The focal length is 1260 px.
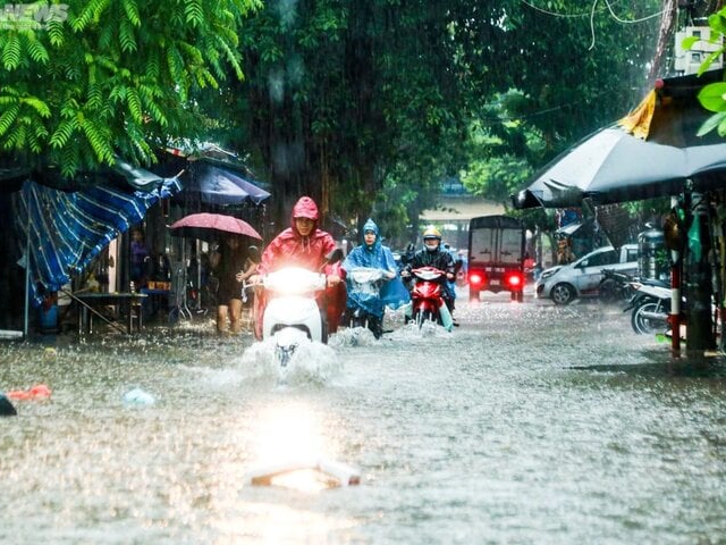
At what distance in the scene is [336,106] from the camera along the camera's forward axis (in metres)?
26.0

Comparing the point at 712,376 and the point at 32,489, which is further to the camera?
the point at 712,376

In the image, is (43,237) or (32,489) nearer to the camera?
(32,489)

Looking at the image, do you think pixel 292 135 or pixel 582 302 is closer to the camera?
pixel 292 135

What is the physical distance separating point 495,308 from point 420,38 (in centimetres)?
945

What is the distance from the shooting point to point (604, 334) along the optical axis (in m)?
20.9

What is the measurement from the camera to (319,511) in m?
5.59

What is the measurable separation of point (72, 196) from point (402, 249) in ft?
197

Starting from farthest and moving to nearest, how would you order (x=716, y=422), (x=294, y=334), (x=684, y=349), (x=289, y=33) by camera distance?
(x=289, y=33)
(x=684, y=349)
(x=294, y=334)
(x=716, y=422)

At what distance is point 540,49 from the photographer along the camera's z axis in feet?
93.6

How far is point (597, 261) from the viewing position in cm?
3808

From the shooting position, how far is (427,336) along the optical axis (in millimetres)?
19288

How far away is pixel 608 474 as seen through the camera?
6.72 m

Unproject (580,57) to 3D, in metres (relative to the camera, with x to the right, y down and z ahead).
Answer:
(5.05, -5.00, 29.42)

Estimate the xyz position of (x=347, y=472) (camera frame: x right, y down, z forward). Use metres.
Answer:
(-0.08, 0.99, 6.23)

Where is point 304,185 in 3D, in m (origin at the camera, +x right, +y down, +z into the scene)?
(-1.27, -1.88, 27.40)

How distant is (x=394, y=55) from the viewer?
85.5ft

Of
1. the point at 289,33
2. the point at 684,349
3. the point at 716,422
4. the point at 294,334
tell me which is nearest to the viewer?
the point at 716,422

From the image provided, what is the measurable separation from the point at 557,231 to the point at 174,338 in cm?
3490

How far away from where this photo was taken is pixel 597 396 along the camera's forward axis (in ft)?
34.9

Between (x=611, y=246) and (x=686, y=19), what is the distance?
25240 millimetres

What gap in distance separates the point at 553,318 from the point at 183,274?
817 cm

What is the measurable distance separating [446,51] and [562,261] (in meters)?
28.4
